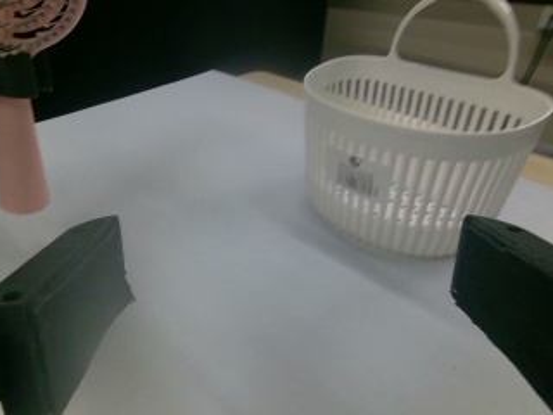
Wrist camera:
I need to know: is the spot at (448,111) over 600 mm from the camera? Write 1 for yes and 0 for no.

0

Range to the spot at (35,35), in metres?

0.188 m

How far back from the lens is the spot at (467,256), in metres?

0.089 m

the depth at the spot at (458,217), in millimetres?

242 mm

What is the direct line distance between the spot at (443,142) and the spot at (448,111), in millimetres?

104 mm

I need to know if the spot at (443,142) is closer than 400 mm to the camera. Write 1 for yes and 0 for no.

1

